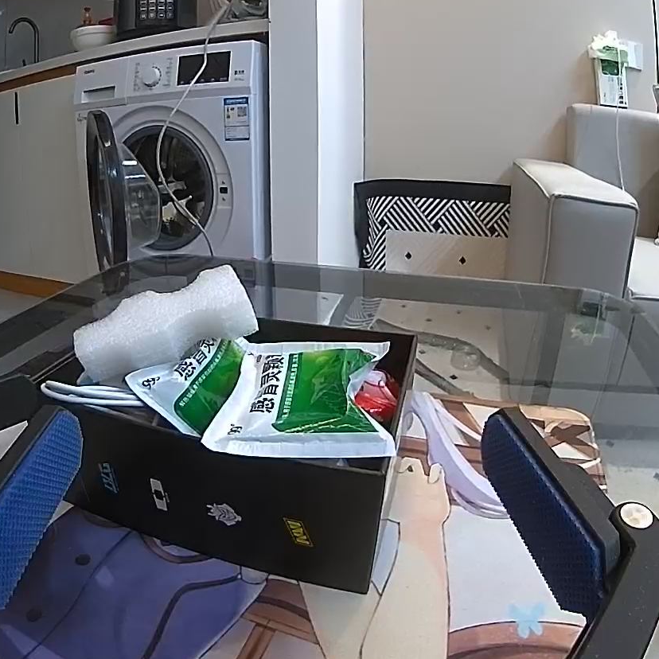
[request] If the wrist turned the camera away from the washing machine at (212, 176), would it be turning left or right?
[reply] right
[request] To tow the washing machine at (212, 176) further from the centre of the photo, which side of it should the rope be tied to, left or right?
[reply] left
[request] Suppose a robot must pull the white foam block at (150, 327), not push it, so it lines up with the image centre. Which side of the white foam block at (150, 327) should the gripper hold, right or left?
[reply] right
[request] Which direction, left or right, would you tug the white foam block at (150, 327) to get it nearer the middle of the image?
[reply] right
